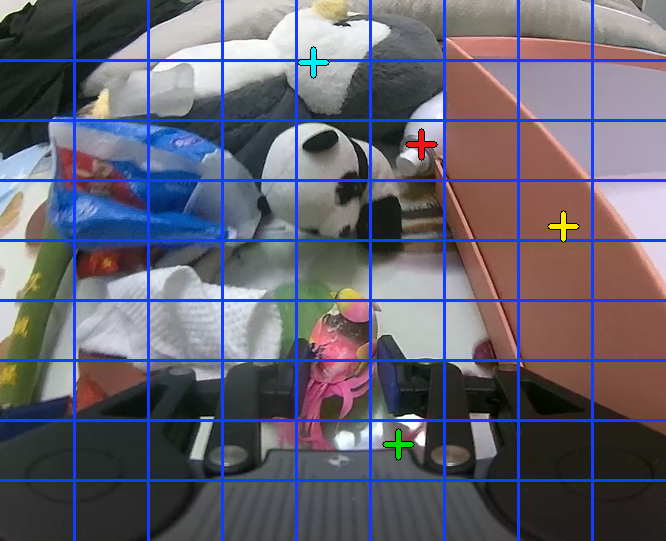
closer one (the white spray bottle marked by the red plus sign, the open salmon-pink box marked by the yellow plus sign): The open salmon-pink box
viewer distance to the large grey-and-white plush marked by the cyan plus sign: 0.242 meters
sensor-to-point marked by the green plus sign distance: 0.164 meters
